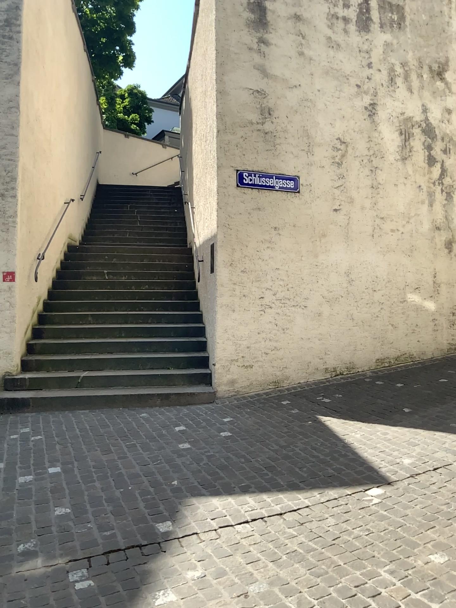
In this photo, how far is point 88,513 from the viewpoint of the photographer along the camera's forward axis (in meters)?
3.30

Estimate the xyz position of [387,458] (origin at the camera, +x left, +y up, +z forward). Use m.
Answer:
(-1.28, -1.26, 4.09)

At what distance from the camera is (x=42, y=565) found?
2.74m

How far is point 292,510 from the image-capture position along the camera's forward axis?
3305 mm

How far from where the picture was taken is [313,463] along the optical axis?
13.3 feet

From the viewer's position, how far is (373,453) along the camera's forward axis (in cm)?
419

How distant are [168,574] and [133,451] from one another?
1.80 meters

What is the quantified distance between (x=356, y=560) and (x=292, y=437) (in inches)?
78.1

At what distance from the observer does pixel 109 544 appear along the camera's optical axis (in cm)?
294

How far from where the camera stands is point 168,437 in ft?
15.4

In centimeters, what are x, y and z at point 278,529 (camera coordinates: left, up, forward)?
(-30, -137, 306)

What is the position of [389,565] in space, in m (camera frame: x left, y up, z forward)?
(-0.82, -1.35, 2.59)

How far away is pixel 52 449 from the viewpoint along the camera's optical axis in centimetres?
436

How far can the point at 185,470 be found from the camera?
3.98 metres
